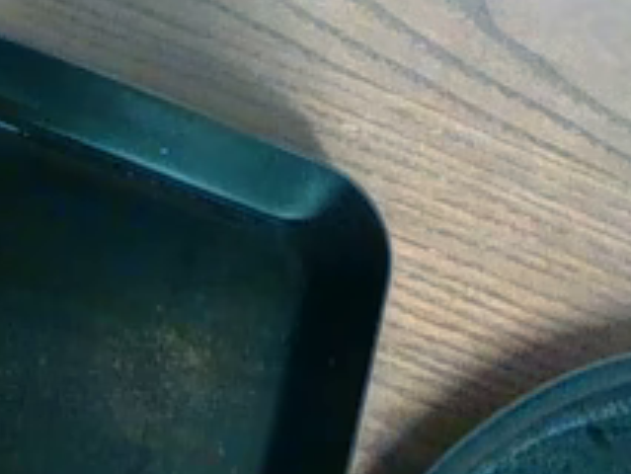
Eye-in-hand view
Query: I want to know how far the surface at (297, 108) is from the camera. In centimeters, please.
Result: Its depth is about 32.0 cm.
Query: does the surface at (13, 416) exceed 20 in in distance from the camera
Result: no
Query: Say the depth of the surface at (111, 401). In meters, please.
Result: The surface at (111, 401) sits about 0.265 m away.
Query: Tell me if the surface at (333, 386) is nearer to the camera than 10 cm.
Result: no
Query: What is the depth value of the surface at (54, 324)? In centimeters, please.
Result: Roughly 26.4 cm from the viewpoint.
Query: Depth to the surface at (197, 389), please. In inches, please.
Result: Roughly 10.9 in.
